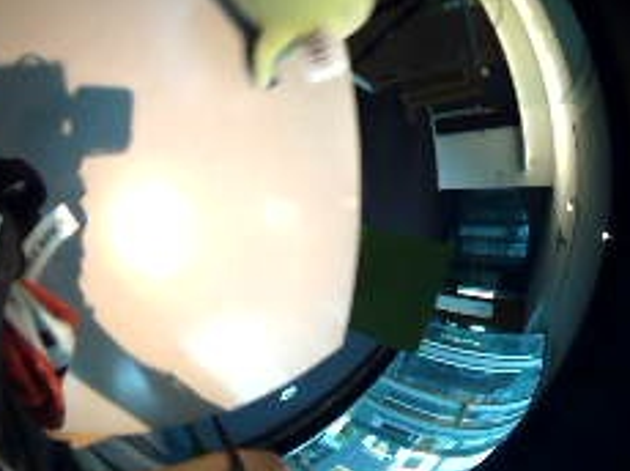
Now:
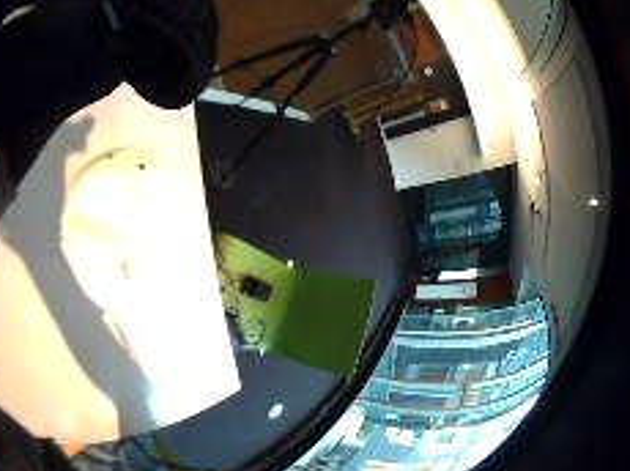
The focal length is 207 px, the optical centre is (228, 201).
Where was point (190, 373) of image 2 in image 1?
[310, 297]
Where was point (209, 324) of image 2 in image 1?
[342, 220]
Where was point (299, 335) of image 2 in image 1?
[361, 299]
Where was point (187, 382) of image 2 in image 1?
[303, 311]
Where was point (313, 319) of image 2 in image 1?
[379, 281]
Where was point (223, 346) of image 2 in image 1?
[346, 262]
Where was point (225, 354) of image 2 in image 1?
[345, 277]
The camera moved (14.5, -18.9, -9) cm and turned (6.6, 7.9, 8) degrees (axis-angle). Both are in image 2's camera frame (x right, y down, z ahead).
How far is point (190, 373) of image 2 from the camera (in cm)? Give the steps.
Match in image 1: (310, 297)
Lens distortion: too large to triangulate
Depth by eye ≈ 29.4 cm
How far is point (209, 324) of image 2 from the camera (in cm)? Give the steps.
Match in image 1: (342, 220)
Lens distortion: too large to triangulate
Depth by eye ≈ 33.7 cm
